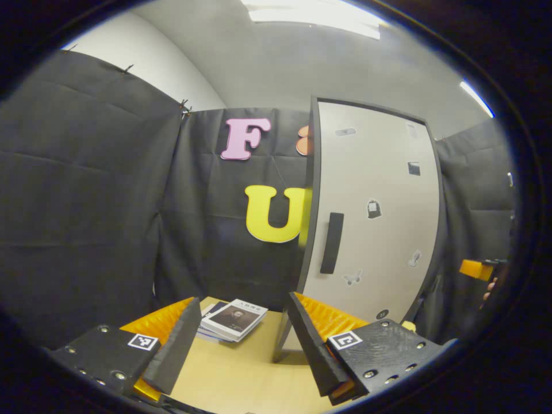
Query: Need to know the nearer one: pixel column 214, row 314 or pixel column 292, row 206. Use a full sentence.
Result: In the comparison between pixel column 214, row 314 and pixel column 292, row 206, the closer to the camera is pixel column 214, row 314.
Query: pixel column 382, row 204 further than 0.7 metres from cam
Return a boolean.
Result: false
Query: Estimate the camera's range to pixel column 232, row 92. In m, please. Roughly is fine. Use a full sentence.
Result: Pixel column 232, row 92 lies at roughly 2.36 metres from the camera.
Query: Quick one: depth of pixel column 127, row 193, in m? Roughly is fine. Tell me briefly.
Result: Pixel column 127, row 193 is at a depth of 0.74 metres.
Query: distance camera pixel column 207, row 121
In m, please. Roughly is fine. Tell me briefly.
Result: Pixel column 207, row 121 is at a depth of 1.10 metres.
